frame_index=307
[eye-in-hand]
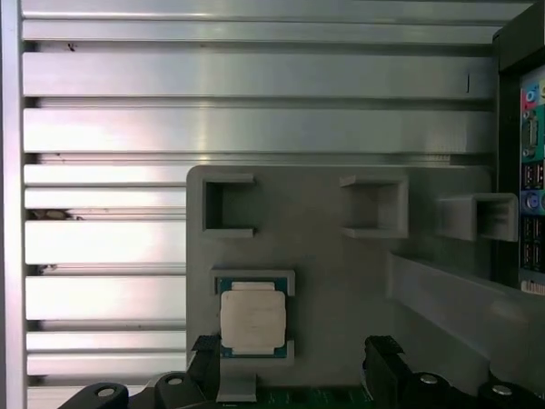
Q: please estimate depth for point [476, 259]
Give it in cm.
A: In camera coordinates, point [476, 259] has a depth of 25.5 centimeters.
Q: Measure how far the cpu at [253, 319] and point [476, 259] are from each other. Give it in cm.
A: Point [476, 259] lies at a distance from the cpu at [253, 319] of about 16.4 centimeters.
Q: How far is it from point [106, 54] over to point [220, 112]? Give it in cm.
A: From point [106, 54] to point [220, 112] it is 9.1 centimeters.
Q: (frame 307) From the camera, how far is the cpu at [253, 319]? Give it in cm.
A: The camera sees the cpu at [253, 319] at a depth of 23.5 centimeters.
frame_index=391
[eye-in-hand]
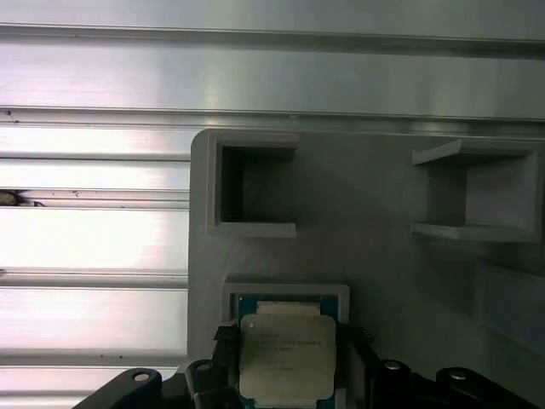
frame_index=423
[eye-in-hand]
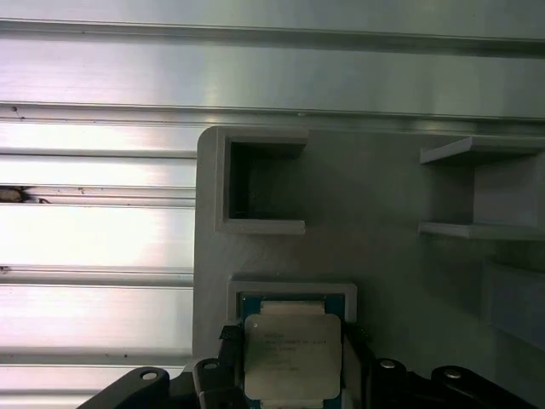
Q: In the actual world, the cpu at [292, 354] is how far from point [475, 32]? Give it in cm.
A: The vector from the cpu at [292, 354] to point [475, 32] has a length of 17.9 centimeters.
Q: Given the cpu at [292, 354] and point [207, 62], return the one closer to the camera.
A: From the camera's viewpoint, the closer of the cpu at [292, 354] and point [207, 62] is the cpu at [292, 354].
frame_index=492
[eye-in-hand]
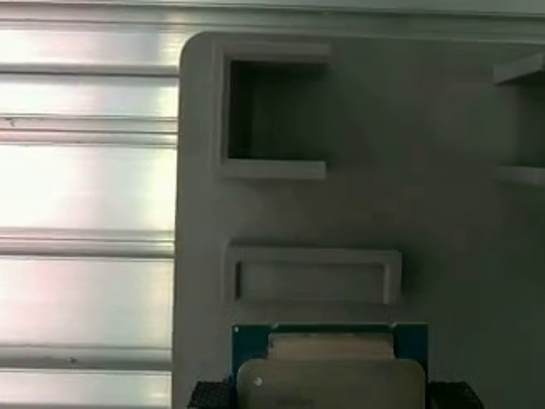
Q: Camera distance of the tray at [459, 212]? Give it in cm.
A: In camera coordinates, the tray at [459, 212] has a depth of 22.5 centimeters.
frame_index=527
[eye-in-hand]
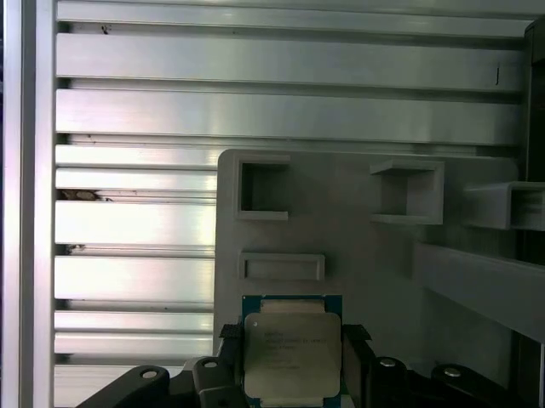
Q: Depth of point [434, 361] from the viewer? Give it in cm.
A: The range from the camera to point [434, 361] is 24.2 centimeters.
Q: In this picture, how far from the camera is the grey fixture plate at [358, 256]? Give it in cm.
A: The depth of the grey fixture plate at [358, 256] is 23.7 centimeters.
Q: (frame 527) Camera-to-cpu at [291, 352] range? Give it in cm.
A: The estimated depth of the cpu at [291, 352] from the camera is 14.1 centimeters.
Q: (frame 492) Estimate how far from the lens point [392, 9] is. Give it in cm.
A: Point [392, 9] sits 22.5 centimeters from the camera.
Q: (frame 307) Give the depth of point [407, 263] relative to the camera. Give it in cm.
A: From where the picture was taken, point [407, 263] is about 22.3 centimeters away.
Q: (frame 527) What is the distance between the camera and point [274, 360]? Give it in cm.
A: Measured from the camera, point [274, 360] is 14.1 centimeters away.
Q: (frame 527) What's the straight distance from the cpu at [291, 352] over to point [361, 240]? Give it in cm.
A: The 3D distance between the cpu at [291, 352] and point [361, 240] comes to 11.7 centimeters.
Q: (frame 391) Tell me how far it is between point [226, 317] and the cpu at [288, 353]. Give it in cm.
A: Between point [226, 317] and the cpu at [288, 353], the distance is 3.2 centimeters.
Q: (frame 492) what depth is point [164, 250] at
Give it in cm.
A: Point [164, 250] is at a depth of 23.3 centimeters.
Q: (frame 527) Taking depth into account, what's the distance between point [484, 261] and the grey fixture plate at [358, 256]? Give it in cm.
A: The estimated distance from the grey fixture plate at [358, 256] to point [484, 261] is 8.5 centimeters.
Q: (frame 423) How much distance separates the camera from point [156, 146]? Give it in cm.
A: The estimated depth of point [156, 146] from the camera is 16.5 centimeters.
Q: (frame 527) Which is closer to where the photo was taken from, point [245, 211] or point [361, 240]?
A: Looking at point [245, 211] and point [361, 240], what sits nearer the lens is point [245, 211].
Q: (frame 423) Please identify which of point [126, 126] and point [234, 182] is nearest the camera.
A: For point [126, 126] versus point [234, 182], closer to the camera is point [234, 182].
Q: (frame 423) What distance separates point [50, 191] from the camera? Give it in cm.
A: The picture puts point [50, 191] at a depth of 16.6 centimeters.
